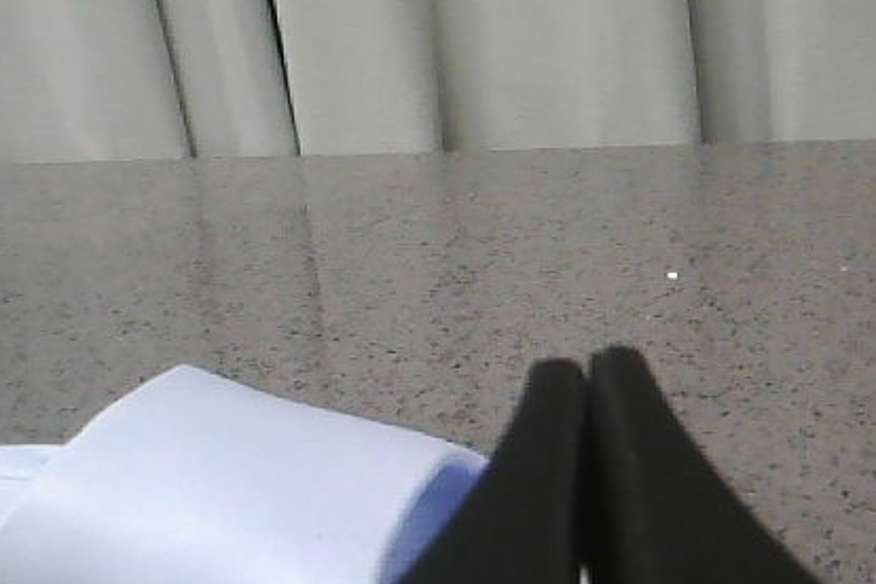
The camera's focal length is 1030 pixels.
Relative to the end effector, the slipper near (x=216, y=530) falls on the left.
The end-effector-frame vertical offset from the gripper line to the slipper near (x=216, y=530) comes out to 7.9 cm down.
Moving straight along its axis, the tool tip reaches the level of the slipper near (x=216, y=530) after 7.8 cm.
